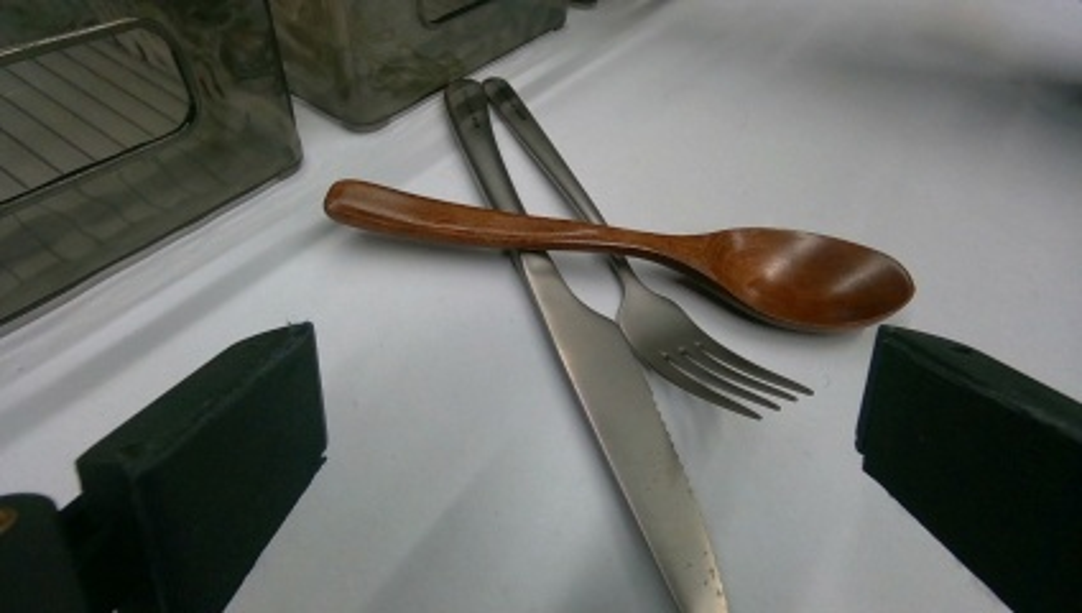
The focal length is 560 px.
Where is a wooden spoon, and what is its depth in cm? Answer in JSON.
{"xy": [613, 241], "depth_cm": 17.3}
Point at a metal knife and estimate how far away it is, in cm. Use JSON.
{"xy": [600, 371], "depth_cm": 15.4}
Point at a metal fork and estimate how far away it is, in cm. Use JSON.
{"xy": [662, 333], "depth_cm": 16.5}
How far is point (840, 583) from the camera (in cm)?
12.7
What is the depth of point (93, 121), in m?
0.200
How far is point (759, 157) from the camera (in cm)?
24.0
